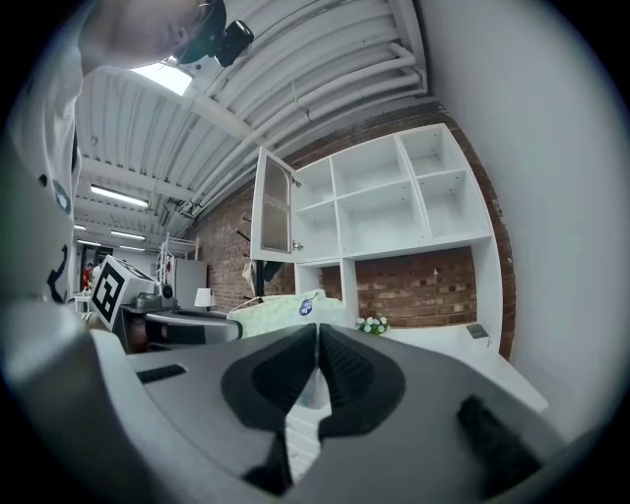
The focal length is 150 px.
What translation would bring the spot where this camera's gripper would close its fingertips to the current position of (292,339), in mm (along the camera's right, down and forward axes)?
(-9, 1, -23)

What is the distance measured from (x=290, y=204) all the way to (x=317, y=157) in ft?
2.528

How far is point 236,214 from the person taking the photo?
1.885 m

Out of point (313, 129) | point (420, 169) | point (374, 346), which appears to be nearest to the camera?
point (374, 346)

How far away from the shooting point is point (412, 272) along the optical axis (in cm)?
80.8

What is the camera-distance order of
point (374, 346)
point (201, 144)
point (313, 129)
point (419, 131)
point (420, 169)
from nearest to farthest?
point (374, 346) → point (419, 131) → point (420, 169) → point (313, 129) → point (201, 144)

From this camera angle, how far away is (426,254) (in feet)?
2.554

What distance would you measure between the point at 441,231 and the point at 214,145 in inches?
103.39

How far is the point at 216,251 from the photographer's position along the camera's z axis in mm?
2072

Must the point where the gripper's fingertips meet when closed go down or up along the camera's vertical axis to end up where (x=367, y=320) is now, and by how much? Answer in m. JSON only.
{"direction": "down", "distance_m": 0.322}

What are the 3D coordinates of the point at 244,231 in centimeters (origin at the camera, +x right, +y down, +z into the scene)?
(-90.7, -24.5, 171.4)

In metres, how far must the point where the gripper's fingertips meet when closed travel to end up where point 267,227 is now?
0.674

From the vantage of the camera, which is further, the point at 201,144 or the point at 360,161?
the point at 201,144

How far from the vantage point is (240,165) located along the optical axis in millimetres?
1557

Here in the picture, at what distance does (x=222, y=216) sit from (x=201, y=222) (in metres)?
1.103

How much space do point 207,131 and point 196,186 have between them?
1339 mm

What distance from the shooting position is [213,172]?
5.140 feet

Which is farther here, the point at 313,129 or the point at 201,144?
the point at 201,144

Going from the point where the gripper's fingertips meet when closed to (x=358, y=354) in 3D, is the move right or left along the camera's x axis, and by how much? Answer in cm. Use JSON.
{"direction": "right", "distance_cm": 2.8}

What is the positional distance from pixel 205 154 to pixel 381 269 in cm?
263.6

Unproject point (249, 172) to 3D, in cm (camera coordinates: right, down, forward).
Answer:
(-89.4, -102.9, 170.2)

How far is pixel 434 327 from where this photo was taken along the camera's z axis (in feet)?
2.244

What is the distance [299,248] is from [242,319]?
0.758m

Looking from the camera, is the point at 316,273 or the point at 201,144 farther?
the point at 201,144

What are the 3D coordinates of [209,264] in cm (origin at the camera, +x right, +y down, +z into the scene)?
(-182.3, 21.1, 215.7)

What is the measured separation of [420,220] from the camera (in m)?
0.590

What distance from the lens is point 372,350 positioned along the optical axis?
0.216 ft
